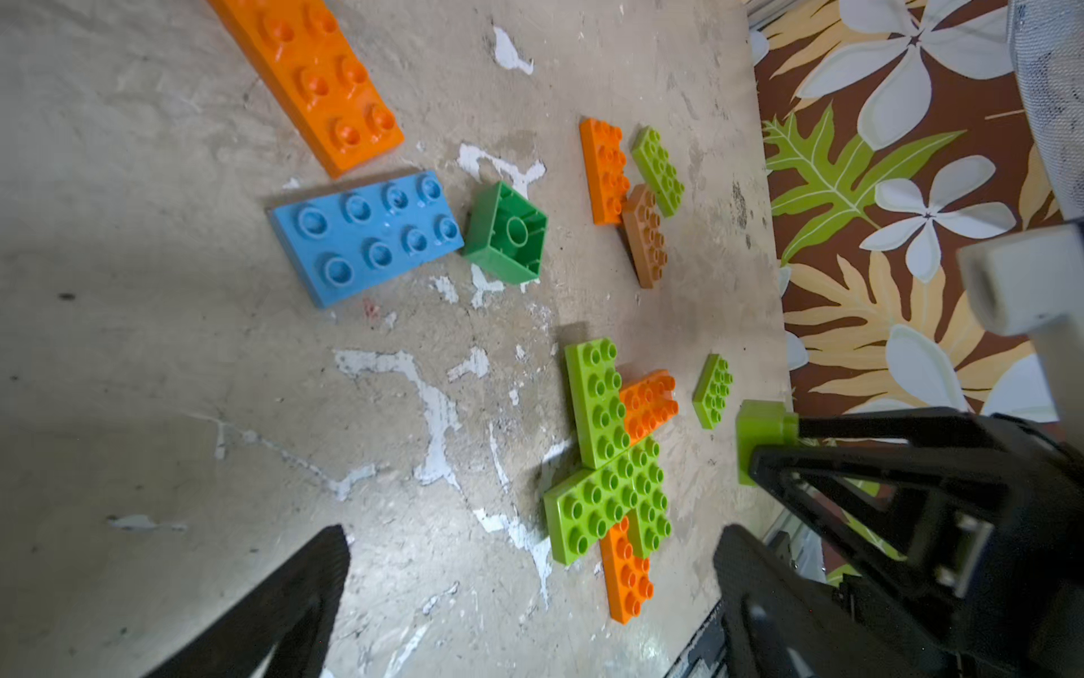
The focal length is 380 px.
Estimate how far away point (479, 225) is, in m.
0.168
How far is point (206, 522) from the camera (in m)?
0.108
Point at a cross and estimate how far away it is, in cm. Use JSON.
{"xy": [610, 469], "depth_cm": 21.2}
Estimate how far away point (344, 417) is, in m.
0.135
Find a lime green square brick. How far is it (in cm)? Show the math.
Pixel: (762, 434)
Edges: (736, 443), (799, 441)
Apparent size = √((799 - 736)² + (443 - 441)²) = 63 px
Real size ≈ 2.8 cm
Distance = focal length · real size / apparent size = 380 · 2.8 / 63 = 16.9 cm
